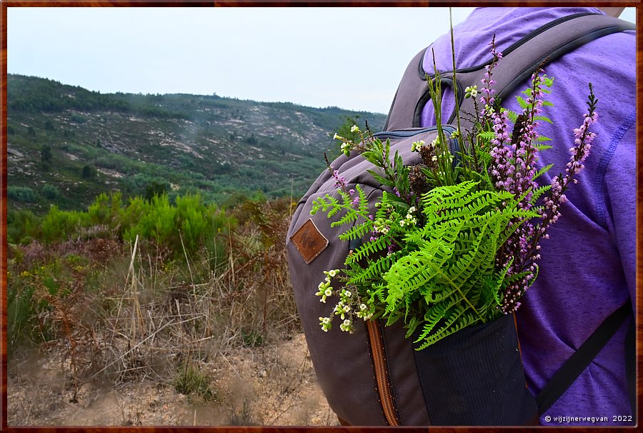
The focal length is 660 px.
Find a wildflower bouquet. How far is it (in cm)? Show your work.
Position in the image: (450, 217)
Edge pixels: (341, 329), (589, 84)
Span in the image = sqrt((589 - 341)^2 + (329 - 84)^2) = 349 px
True span: about 34.4 cm
Depth = focal length * true span / span in the image = 660 * 34.4 / 349 = 65.1 cm
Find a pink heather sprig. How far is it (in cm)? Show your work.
Position in the image: (520, 186)
Edge pixels: (514, 310), (539, 68)
Span in the image = sqrt((539 - 514)^2 + (310 - 68)^2) = 243 px
True span: about 23.7 cm
Depth = focal length * true span / span in the image = 660 * 23.7 / 243 = 64.4 cm
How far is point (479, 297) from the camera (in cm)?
66.2
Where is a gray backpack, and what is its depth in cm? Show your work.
Position in the image: (384, 351)
Edge pixels: (389, 422), (529, 33)
Span in the image = sqrt((529 - 389)^2 + (422 - 33)^2) = 413 px
True span: about 45.7 cm
Depth = focal length * true span / span in the image = 660 * 45.7 / 413 = 73.0 cm
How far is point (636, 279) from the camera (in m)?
0.694
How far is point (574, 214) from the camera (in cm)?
70.2
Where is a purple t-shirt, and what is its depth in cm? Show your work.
Position in the image: (585, 216)
Edge pixels: (548, 11), (599, 422)
Span in the image = sqrt((599 - 548)^2 + (422 - 11)^2) = 414 px
True span: about 45.5 cm
Depth = focal length * true span / span in the image = 660 * 45.5 / 414 = 72.5 cm
